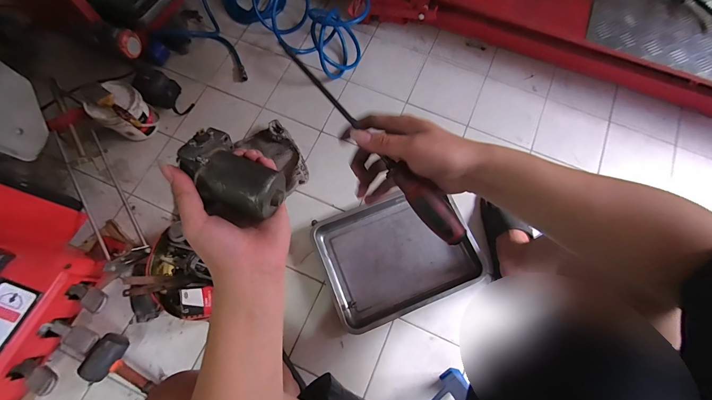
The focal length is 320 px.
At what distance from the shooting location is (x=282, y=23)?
43.68 inches

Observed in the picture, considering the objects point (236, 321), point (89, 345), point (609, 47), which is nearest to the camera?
point (236, 321)

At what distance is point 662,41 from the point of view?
0.863 meters

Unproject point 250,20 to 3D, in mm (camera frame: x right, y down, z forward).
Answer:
(-350, -596, 1074)

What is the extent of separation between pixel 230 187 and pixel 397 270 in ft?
2.042

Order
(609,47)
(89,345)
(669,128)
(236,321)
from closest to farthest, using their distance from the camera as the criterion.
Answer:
1. (236,321)
2. (89,345)
3. (609,47)
4. (669,128)

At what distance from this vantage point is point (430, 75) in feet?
3.415

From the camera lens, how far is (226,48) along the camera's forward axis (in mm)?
1052

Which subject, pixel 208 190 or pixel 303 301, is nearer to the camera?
pixel 208 190

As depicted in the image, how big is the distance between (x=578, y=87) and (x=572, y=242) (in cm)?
91.3

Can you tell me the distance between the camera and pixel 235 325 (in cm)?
27.6

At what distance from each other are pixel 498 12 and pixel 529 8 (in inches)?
3.32

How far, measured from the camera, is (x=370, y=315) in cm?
78.5

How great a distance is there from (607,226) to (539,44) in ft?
3.035

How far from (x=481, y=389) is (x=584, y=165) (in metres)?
0.817

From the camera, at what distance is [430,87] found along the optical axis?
1040 millimetres

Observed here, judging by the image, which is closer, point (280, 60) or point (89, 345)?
point (89, 345)

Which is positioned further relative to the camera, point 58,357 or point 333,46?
point 333,46

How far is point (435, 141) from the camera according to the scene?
1.014 ft

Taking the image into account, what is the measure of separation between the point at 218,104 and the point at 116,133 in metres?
0.286

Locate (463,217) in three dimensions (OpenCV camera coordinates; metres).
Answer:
(0.277, 0.046, 0.834)

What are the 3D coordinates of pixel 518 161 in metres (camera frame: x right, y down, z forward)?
(0.157, -0.037, 0.312)

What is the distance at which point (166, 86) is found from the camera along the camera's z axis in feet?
3.032
